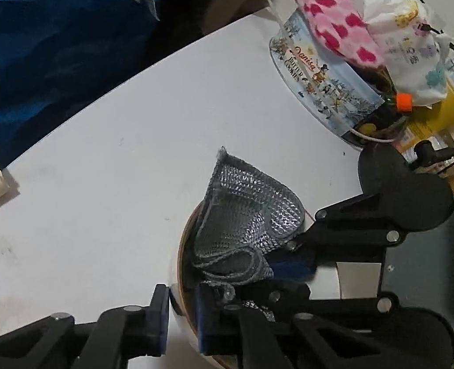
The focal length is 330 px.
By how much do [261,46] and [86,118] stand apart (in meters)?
0.30

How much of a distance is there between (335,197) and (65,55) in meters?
0.34

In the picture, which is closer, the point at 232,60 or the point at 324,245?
the point at 324,245

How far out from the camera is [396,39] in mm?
354

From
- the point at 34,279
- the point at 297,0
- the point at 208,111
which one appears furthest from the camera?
the point at 297,0

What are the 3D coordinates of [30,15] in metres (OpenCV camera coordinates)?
(-0.181, -0.170, 0.244)

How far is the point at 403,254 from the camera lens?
0.14 m

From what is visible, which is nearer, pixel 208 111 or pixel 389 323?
pixel 389 323

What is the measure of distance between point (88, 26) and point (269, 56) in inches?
9.57

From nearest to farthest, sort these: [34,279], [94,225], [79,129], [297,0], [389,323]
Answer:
[389,323] < [34,279] < [94,225] < [79,129] < [297,0]

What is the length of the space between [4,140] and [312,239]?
0.35 meters

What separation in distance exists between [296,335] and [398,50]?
0.41 metres

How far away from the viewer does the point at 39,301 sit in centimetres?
15.3

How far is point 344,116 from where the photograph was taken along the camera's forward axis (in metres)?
0.39

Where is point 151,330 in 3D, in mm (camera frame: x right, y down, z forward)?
(-23, 47, 95)

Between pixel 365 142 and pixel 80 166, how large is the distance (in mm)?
372

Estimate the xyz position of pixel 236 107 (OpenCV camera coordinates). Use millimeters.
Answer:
(10, -78, 330)

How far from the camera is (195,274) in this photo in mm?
152

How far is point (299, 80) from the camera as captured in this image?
399 mm

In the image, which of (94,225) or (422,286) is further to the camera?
(94,225)

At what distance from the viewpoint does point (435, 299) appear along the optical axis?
11.6 cm

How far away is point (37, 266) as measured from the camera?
0.16 metres

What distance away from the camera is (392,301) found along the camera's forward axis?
0.421 ft
